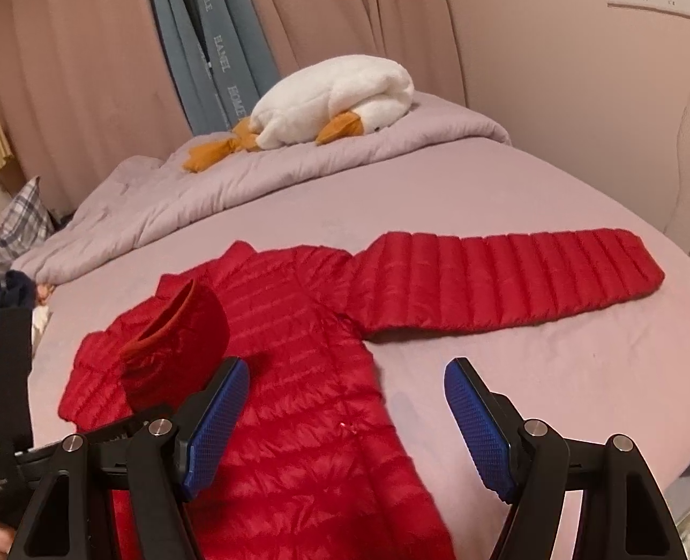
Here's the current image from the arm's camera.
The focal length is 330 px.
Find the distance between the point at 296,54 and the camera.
46.3in from the camera.
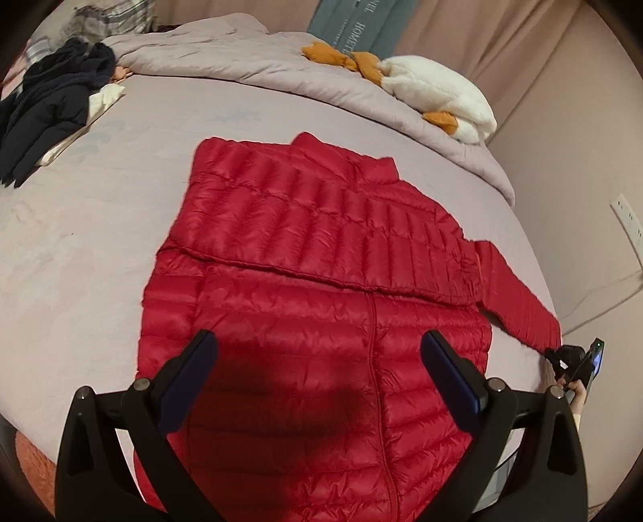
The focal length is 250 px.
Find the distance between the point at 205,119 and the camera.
14.6in from the camera.
